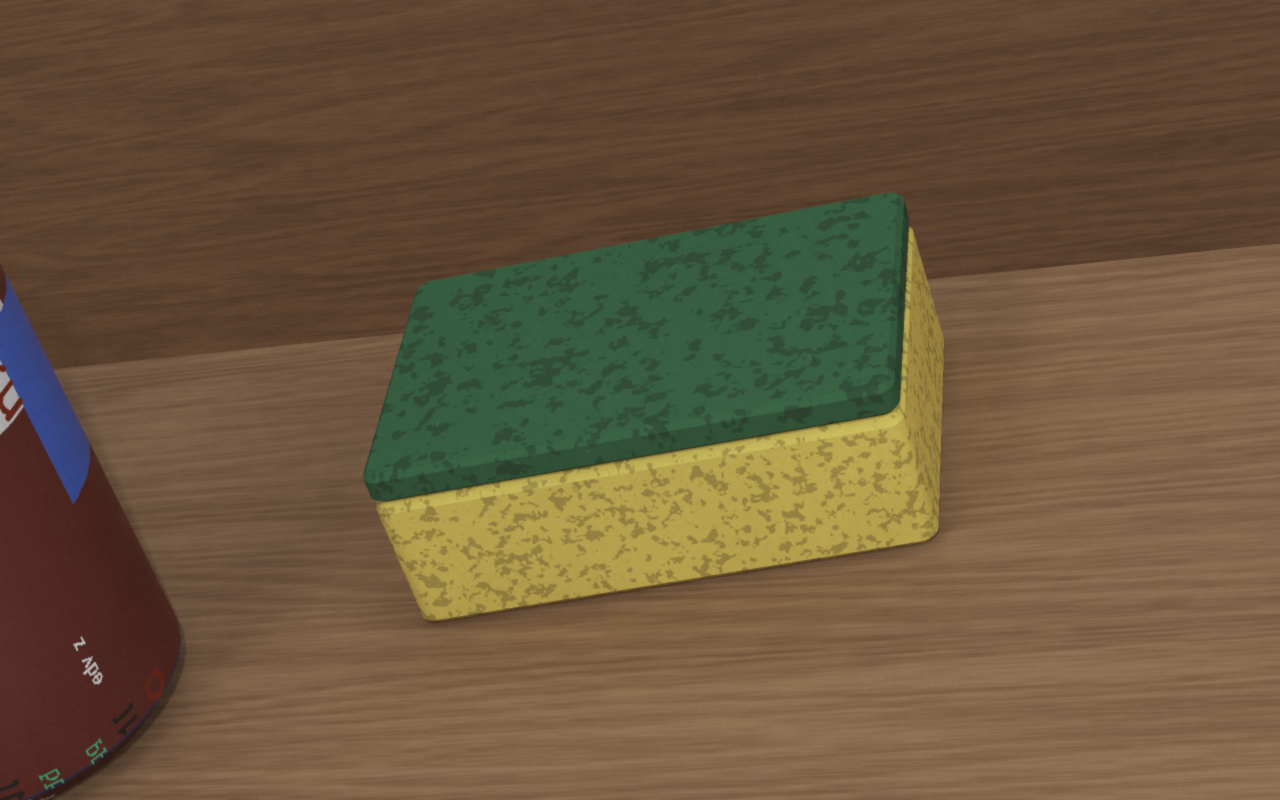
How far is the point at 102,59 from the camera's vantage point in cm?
90.5

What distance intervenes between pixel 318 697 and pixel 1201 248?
1.365 feet

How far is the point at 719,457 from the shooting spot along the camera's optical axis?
488 millimetres

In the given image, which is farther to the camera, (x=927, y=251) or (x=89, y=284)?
(x=89, y=284)

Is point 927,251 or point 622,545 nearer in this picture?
point 622,545

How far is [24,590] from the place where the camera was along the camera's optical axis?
486 mm

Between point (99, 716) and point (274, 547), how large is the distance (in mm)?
62

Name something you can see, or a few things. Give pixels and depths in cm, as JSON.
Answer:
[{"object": "sponge", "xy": [664, 412], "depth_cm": 48.9}]

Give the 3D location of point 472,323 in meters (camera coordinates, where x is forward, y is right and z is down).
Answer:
(0.530, -0.030, -0.014)

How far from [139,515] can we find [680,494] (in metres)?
0.134

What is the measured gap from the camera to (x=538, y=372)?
0.510m

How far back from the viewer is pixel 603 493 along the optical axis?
1.625 feet

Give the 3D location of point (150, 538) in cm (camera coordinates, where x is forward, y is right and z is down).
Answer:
(56.8, -9.5, 2.7)

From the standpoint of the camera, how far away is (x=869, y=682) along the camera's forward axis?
47.2cm

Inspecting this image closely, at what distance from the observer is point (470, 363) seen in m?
0.519

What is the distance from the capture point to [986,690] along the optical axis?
1.518 ft

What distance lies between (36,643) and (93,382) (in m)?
0.141
